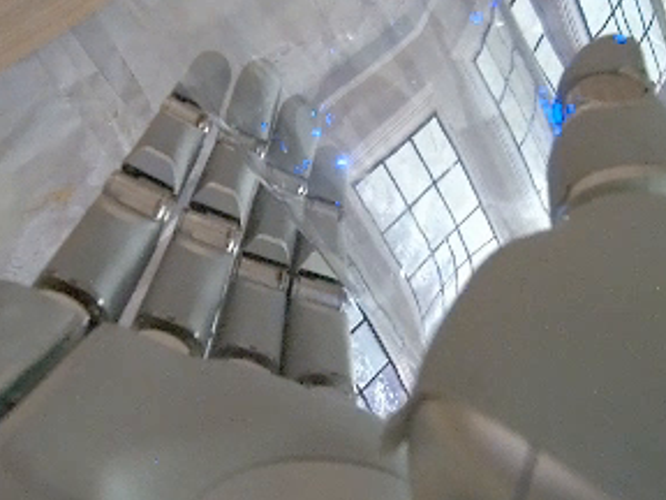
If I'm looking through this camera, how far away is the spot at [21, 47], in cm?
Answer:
I'd estimate 42.5 centimetres.
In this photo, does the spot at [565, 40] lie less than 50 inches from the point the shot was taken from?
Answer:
Yes.
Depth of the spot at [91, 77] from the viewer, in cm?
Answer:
It's about 48.8 centimetres away.
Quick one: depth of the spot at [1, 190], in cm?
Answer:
Close to 45.4 centimetres.
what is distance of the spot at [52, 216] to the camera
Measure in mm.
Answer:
Its depth is about 475 millimetres.
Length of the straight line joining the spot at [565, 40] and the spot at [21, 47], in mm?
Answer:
Just about 755 millimetres.
